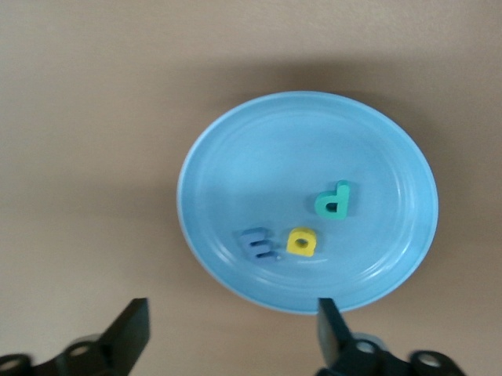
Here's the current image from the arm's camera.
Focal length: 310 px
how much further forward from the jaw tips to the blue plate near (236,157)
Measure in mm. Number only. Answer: 81
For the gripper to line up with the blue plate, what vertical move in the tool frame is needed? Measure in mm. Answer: up 82
